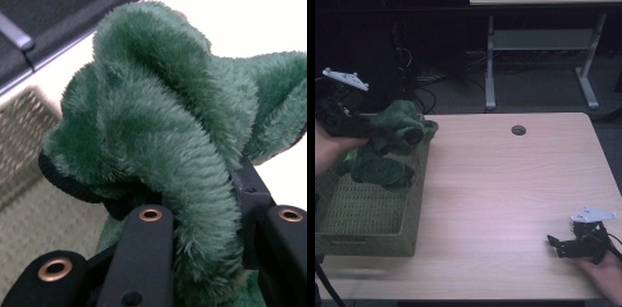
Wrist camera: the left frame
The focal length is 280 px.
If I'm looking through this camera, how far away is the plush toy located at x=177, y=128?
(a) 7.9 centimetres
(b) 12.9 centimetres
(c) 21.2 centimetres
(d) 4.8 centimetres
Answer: (a) 7.9 centimetres
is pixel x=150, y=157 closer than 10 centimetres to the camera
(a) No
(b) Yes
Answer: (b) Yes
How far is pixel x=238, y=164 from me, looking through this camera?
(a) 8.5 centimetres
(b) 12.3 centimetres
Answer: (a) 8.5 centimetres
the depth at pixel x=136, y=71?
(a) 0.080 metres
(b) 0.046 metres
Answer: (a) 0.080 metres
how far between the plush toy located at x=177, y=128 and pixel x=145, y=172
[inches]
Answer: 0.7 inches
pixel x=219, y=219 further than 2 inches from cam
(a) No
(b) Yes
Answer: (b) Yes
